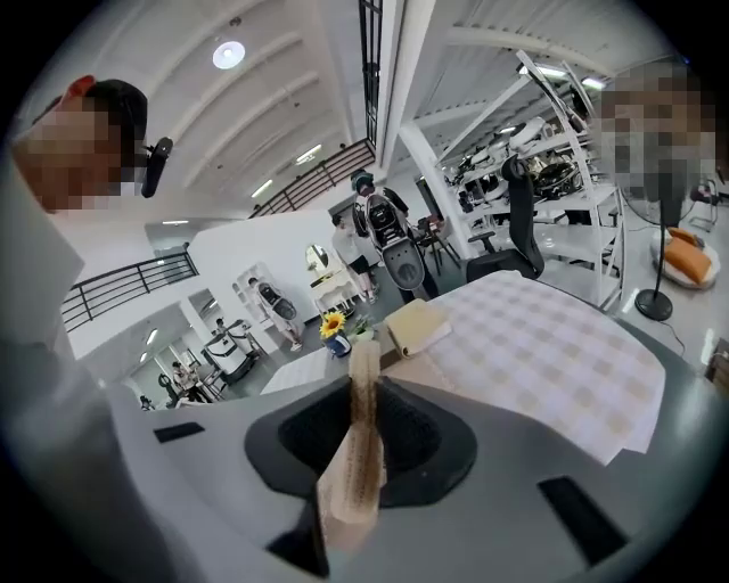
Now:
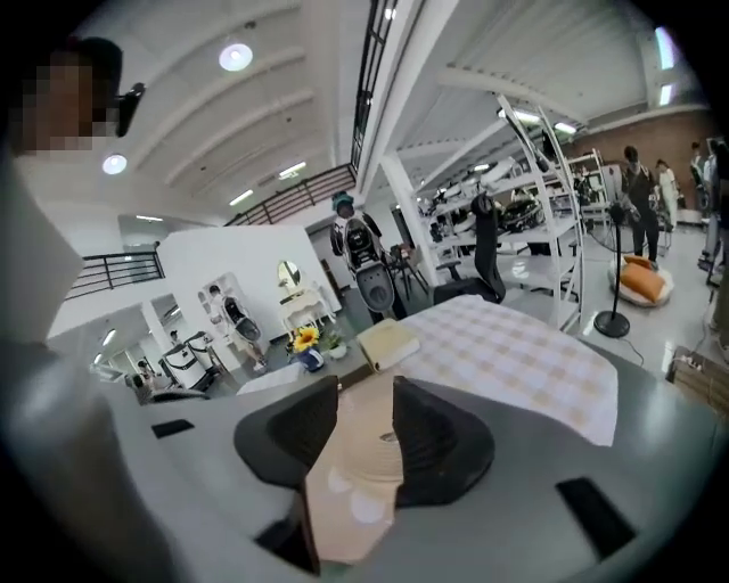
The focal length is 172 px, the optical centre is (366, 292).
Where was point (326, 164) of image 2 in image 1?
[342, 143]
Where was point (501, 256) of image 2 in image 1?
[538, 225]
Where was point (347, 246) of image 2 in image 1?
[371, 224]
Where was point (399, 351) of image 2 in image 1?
[429, 334]
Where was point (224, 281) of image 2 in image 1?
[256, 271]
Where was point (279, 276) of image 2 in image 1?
[308, 260]
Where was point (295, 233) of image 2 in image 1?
[319, 217]
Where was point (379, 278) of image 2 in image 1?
[407, 255]
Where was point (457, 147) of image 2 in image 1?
[479, 110]
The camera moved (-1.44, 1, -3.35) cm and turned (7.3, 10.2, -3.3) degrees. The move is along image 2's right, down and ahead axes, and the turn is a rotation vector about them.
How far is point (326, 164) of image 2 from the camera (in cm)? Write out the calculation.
Same point in image 1: (342, 143)
Lens distortion: too large to triangulate
Estimated depth ≈ 589.7 cm
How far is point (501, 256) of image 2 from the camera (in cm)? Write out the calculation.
Same point in image 1: (538, 225)
Lens distortion: too large to triangulate
Estimated depth ≈ 186.4 cm
